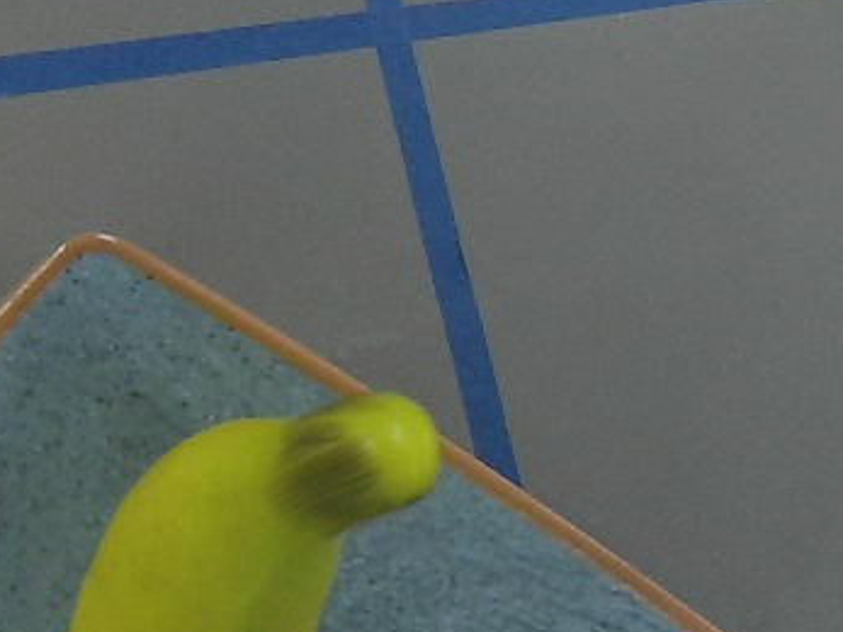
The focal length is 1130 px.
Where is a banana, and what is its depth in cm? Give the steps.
Position in the image: (207, 582)
Edge pixels: (115, 514), (319, 615)
Size in pixels = √((319 - 115)² + (615 - 514)²) = 228 px
Actual size ≈ 3.9 cm
Depth = focal length × actual size / size in pixels = 1130 × 3.9 / 228 = 19.3 cm
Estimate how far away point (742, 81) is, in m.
0.341
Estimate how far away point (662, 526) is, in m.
0.299
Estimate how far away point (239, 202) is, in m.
0.279
